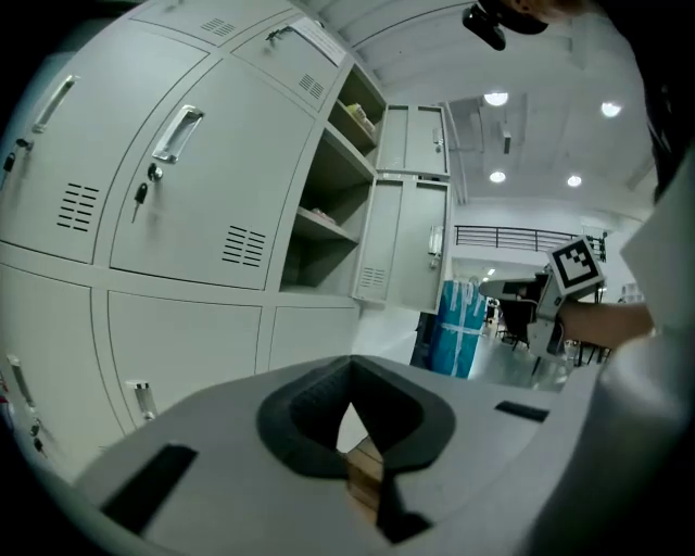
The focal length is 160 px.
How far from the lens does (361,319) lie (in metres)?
0.547

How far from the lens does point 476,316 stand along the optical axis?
117.6 centimetres

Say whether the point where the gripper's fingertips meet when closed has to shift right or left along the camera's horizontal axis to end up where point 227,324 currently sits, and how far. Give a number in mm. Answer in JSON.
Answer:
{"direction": "left", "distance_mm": 217}

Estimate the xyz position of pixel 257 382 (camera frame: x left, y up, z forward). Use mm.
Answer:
(45, -55, 68)

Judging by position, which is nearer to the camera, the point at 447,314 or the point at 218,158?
the point at 218,158

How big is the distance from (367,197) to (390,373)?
60.4 cm

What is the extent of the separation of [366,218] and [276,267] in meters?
0.335

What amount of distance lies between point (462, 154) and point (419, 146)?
17.715 feet

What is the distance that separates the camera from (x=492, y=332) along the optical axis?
3528 millimetres

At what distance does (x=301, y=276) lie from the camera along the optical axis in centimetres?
76.0

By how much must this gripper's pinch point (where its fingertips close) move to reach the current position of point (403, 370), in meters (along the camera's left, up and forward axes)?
(-0.025, -0.003, -0.025)

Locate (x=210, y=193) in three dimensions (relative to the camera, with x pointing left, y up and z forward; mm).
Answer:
(216, 128, 196)

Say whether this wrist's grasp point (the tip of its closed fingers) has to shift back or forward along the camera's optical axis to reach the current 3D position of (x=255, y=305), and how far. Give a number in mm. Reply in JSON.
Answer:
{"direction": "forward", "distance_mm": 171}

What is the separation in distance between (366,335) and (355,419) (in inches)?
14.41

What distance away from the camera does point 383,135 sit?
1.762 ft

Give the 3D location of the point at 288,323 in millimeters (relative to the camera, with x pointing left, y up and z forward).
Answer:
(129, -105, 338)

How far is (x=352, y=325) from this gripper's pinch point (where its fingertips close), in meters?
0.418

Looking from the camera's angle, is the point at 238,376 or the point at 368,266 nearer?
the point at 238,376

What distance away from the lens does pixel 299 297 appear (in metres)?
0.353

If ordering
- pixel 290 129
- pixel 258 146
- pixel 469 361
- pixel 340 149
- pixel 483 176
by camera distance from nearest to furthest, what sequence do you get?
pixel 258 146 → pixel 290 129 → pixel 340 149 → pixel 469 361 → pixel 483 176

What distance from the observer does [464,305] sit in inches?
48.03

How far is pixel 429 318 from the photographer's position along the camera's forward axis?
1620 mm

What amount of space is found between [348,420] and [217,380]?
533mm

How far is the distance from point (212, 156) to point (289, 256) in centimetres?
57.5

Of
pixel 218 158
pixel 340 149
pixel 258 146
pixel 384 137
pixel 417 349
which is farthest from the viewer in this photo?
pixel 417 349

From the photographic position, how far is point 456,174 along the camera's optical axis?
14.176 feet

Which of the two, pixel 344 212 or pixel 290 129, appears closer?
pixel 290 129
